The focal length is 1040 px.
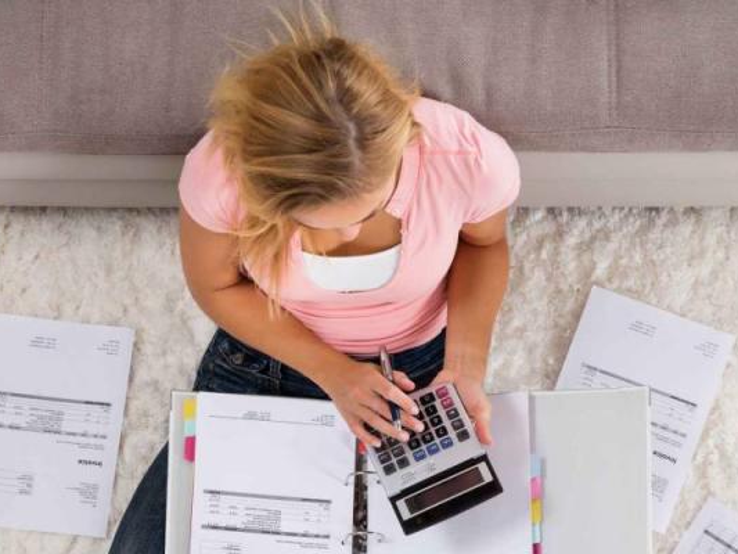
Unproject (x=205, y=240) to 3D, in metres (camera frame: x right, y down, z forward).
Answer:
(-0.19, -0.04, 1.20)

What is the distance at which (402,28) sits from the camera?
1337 mm

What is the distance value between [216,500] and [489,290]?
1.43ft

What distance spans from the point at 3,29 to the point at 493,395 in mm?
796

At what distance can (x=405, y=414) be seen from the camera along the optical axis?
1220 millimetres

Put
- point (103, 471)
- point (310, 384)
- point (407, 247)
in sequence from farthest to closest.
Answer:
point (103, 471)
point (310, 384)
point (407, 247)

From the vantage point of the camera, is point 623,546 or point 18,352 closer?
point 623,546

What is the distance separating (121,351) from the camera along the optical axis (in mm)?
1730

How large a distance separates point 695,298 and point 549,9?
613 millimetres

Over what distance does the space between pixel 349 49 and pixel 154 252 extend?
86 centimetres

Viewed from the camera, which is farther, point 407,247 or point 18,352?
point 18,352

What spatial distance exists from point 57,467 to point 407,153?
93cm

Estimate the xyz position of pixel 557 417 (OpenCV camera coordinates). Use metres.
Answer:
(0.23, 0.17, 1.29)

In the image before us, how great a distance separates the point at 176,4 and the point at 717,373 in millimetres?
1023

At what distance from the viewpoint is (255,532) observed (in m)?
1.30

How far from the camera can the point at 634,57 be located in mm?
1325

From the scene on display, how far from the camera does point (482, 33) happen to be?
1.34m

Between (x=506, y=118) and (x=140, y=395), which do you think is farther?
(x=140, y=395)

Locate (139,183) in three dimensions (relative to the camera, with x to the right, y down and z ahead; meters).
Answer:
(-0.34, -0.14, 1.54)

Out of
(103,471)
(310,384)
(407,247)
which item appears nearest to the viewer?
(407,247)

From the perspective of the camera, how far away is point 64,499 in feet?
5.58

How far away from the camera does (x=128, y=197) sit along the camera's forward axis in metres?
1.61

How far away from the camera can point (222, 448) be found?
4.28 feet
